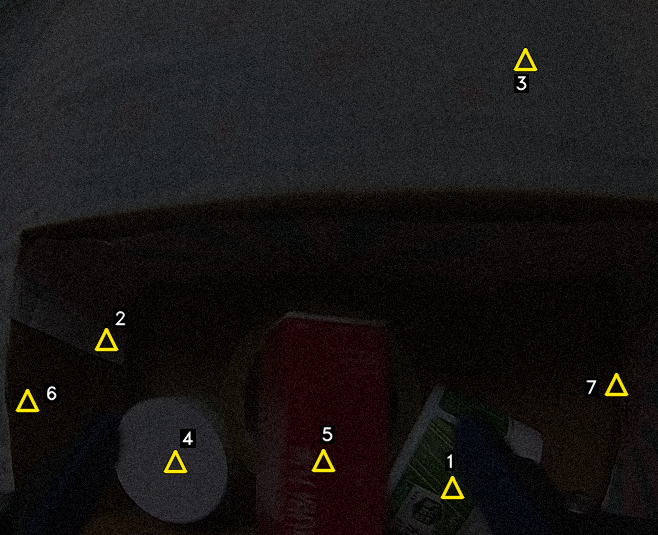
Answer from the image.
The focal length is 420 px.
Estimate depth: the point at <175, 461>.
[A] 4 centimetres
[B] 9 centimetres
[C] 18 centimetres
C
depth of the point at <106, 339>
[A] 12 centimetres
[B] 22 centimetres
B
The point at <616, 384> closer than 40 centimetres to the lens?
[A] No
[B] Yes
B
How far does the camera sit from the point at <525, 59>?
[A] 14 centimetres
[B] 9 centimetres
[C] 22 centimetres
C
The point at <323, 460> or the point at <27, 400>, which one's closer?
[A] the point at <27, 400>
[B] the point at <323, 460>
B
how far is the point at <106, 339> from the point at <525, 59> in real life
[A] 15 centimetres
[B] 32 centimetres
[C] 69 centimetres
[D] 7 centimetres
B
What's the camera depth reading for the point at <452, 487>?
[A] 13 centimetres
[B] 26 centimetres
A
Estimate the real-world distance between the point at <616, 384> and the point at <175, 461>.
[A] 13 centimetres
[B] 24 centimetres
B
